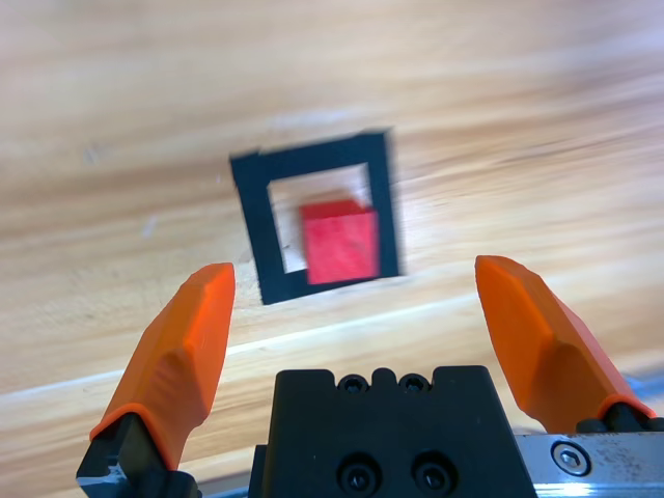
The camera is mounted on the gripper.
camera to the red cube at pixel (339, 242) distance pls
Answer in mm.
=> 236 mm from the camera.
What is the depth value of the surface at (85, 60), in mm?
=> About 223 mm.
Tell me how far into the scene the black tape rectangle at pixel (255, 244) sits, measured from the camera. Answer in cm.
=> It's roughly 27.0 cm from the lens.
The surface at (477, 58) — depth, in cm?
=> It's 25.3 cm away.
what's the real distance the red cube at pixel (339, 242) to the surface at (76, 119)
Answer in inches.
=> Close to 6.5 in.
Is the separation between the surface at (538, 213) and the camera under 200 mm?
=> No
